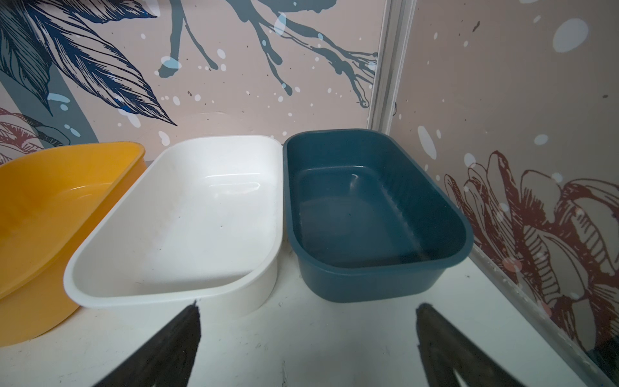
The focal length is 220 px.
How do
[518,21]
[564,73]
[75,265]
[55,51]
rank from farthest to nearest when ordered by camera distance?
[55,51]
[518,21]
[564,73]
[75,265]

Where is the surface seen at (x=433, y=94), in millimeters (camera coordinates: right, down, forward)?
(201, -144, 348)

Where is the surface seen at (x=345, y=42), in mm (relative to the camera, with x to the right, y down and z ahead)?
(70, -265, 417)

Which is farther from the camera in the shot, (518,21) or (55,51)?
(55,51)

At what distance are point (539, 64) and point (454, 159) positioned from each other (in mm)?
137

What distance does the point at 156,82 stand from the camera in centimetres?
39.0

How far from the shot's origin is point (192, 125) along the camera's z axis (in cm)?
43.9

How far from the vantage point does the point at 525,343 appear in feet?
0.593

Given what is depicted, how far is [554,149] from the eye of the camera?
20.9cm

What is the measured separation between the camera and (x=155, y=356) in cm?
6.7

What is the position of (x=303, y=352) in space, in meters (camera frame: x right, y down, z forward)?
(-0.004, 0.124, 0.177)

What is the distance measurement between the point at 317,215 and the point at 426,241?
13.4 centimetres

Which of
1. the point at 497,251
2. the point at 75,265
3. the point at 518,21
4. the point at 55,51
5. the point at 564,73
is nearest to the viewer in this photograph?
the point at 75,265

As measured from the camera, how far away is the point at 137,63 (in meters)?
0.371

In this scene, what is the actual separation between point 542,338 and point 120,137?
0.644m

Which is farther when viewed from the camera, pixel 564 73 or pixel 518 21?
pixel 518 21

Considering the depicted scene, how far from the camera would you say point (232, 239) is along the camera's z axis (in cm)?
26.3

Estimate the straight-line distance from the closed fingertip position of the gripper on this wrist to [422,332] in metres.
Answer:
0.048

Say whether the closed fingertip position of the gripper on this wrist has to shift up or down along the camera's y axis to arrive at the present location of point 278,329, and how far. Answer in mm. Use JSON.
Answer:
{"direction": "down", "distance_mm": 64}

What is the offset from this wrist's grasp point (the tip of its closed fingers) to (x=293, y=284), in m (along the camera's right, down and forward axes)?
(-0.014, 0.040, 0.128)

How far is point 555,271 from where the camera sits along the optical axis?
0.740 feet

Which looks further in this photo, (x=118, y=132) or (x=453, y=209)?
(x=118, y=132)

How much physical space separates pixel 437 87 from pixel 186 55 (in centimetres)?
42.3

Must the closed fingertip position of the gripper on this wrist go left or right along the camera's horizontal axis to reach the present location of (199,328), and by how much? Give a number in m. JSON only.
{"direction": "left", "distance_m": 0.046}

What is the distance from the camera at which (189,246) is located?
0.833 feet

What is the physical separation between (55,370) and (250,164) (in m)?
0.279

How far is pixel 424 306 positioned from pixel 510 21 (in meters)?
0.305
